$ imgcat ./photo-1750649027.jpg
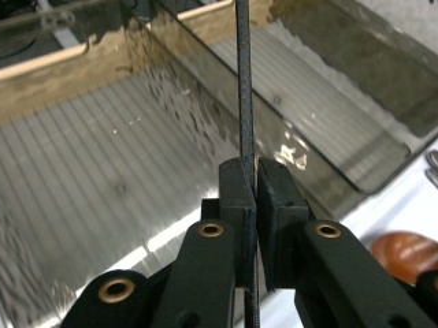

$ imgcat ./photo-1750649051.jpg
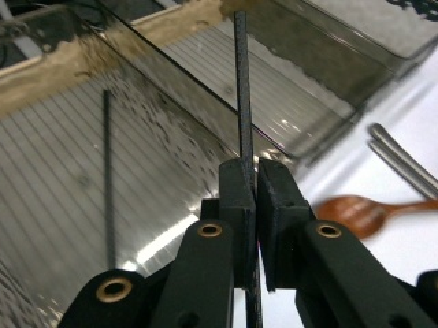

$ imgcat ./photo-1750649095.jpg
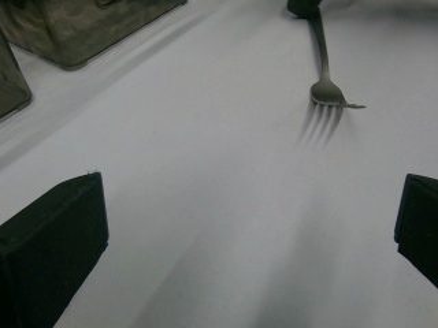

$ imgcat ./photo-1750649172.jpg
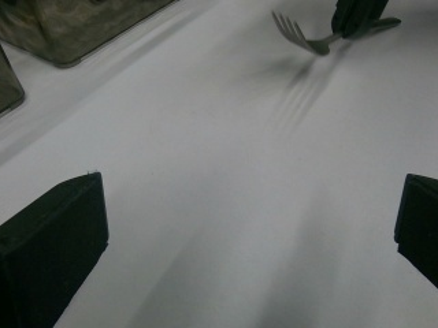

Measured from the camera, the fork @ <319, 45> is 234 mm away.
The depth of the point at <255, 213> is 149 mm.
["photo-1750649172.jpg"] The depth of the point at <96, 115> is 183 mm.
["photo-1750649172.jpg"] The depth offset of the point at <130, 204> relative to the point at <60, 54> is -50 mm.
